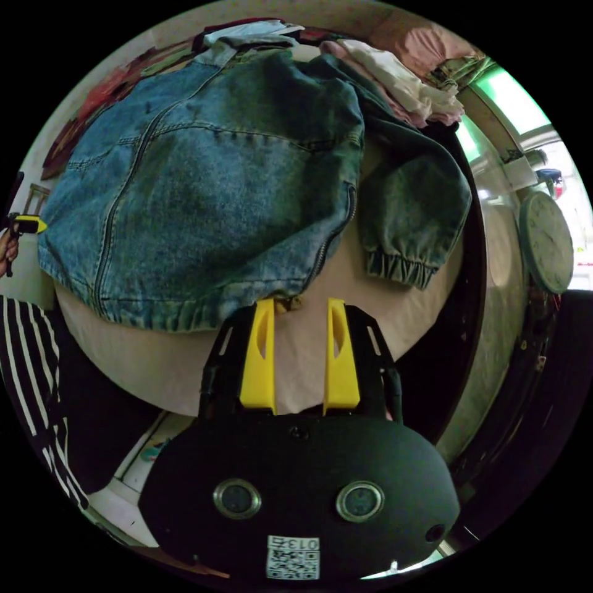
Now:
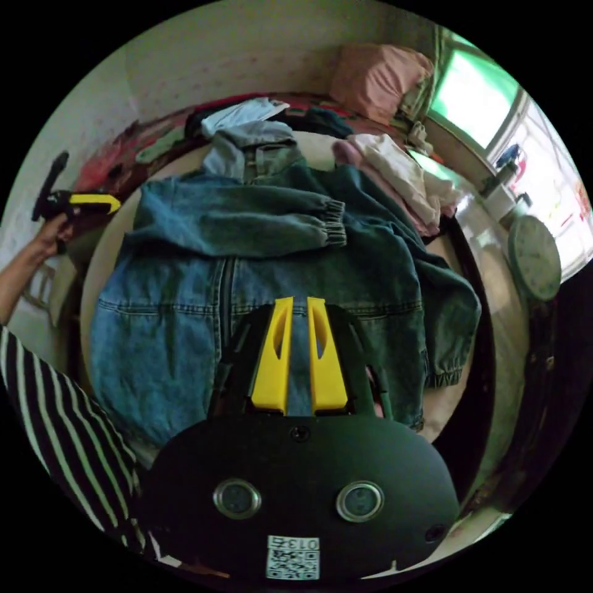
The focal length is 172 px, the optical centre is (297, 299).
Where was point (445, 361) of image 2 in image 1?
[403, 240]
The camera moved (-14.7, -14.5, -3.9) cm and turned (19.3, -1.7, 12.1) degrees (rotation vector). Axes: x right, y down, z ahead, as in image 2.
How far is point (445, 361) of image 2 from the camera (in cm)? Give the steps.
In image 1: (403, 240)
Lens distortion: too large to triangulate
Estimated depth: about 22.6 cm
